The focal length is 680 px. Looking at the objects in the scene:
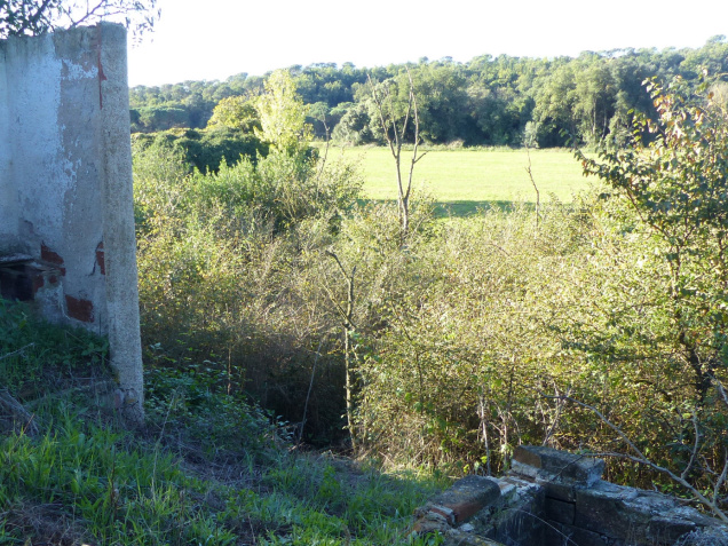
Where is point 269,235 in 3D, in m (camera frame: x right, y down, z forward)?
(-1.75, -0.69, 12.46)

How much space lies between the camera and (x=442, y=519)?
12.2ft

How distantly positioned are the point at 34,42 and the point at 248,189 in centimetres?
1004

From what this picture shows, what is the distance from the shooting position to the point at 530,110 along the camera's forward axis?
94.0 feet

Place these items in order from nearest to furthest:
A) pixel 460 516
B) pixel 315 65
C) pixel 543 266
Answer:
pixel 460 516 < pixel 543 266 < pixel 315 65

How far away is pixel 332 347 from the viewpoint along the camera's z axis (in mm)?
8610

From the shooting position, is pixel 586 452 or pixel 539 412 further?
pixel 539 412

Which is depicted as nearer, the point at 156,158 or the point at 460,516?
the point at 460,516

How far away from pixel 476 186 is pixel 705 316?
2309cm

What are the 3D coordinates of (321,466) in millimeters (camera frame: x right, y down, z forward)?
(-332, 1491, 5116)

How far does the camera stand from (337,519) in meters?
3.82

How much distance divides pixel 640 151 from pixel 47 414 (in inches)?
221

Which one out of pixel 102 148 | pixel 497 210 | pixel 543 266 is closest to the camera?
pixel 102 148

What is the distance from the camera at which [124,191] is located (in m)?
4.83

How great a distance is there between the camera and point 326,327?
8708 mm

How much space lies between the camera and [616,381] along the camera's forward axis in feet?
20.7

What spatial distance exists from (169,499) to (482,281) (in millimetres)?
5582

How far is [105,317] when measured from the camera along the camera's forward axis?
5011 mm

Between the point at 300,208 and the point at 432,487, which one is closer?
the point at 432,487

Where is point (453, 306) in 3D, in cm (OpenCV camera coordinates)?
(102, 39, 786)

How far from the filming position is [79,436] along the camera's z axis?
12.9ft

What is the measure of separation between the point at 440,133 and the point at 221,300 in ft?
70.8

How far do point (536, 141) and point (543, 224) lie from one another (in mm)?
11887
